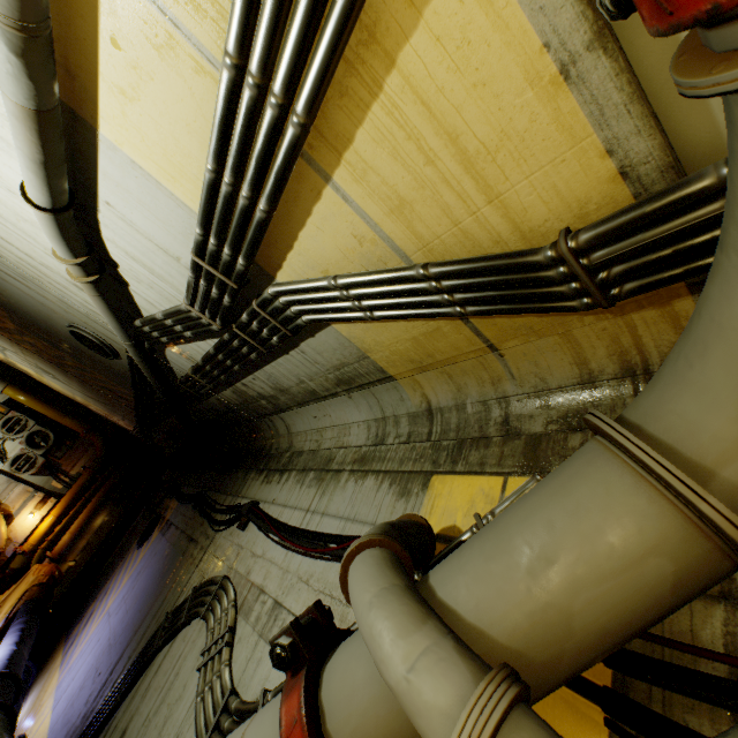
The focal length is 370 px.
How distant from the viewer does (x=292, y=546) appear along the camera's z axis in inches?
147

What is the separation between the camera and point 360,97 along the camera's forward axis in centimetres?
156

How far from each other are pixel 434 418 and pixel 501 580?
6.50 ft

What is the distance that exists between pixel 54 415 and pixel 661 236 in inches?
691

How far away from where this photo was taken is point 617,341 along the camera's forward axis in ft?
6.56

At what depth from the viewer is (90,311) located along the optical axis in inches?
202

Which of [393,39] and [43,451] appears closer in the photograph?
[393,39]

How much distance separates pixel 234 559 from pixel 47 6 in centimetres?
492

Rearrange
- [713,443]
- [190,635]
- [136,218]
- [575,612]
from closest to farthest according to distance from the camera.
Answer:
[713,443], [575,612], [136,218], [190,635]

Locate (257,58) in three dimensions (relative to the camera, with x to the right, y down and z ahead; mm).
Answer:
(-437, -1220, 1448)

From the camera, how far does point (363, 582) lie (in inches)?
54.2

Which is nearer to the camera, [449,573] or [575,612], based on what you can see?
[575,612]

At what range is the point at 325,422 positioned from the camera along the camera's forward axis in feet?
15.3

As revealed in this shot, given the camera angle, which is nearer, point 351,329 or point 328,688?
point 328,688

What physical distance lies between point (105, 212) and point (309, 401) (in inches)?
107

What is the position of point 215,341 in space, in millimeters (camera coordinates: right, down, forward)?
(-1778, -313, 4262)

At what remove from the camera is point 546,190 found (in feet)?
5.15

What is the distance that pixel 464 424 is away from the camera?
9.43 feet

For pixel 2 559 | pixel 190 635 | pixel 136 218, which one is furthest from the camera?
pixel 2 559

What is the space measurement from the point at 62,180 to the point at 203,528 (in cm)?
539

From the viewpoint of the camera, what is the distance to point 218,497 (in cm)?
661

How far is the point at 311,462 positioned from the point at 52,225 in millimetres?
3379

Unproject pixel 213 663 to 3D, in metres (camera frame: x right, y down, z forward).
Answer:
(-1.40, 2.67, 3.34)
